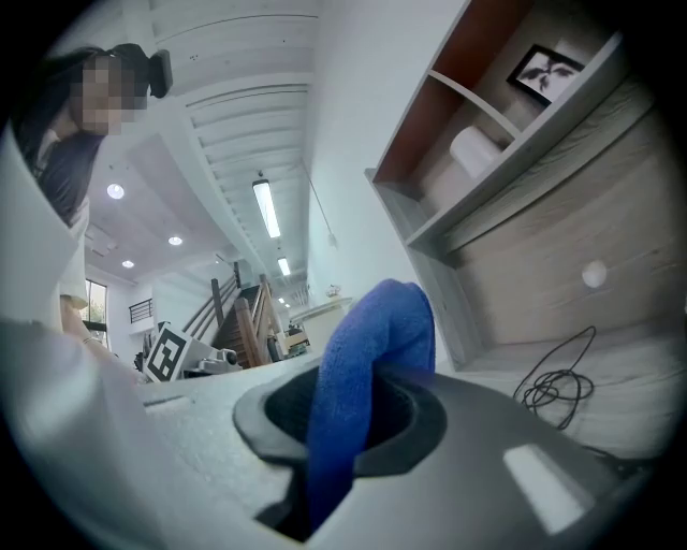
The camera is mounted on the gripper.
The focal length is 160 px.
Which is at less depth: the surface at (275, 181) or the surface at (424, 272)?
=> That's the surface at (424, 272).
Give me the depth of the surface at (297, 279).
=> 4577 mm, roughly.
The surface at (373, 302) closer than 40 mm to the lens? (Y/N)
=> N
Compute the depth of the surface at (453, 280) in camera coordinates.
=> It's roughly 387 mm from the lens.
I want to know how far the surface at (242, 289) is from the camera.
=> Around 3894 mm.
